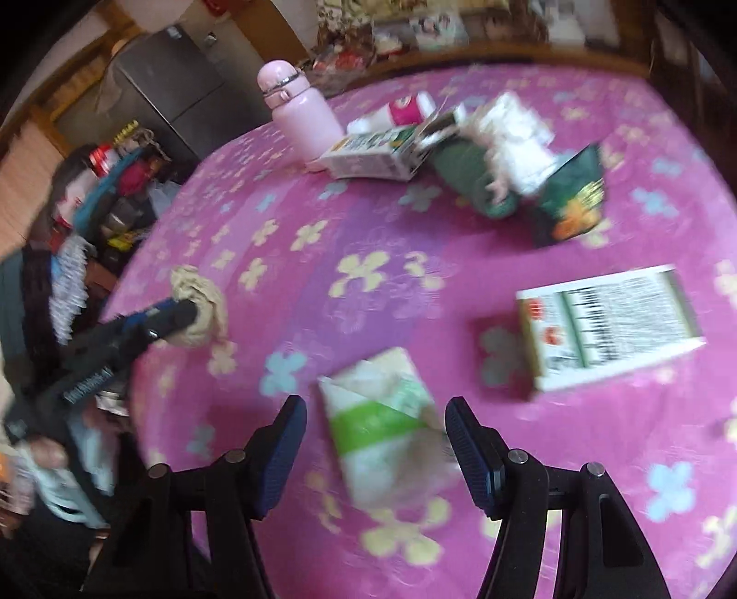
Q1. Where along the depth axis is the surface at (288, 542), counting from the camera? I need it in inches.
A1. Around 5.1 inches.

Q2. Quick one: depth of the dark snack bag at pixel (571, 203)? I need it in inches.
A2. I'd estimate 4.8 inches.

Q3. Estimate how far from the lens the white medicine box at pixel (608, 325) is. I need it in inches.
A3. About 3.7 inches from the camera.

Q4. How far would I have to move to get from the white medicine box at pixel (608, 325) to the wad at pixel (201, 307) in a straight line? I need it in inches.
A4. About 9.3 inches apart.

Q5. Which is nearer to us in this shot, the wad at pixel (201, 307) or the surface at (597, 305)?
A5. The nearer one is the surface at (597, 305).

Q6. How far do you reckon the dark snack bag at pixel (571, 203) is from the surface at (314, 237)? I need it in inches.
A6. Roughly 8.4 inches.

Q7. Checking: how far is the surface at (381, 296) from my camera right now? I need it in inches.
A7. It's roughly 7.4 inches from the lens.

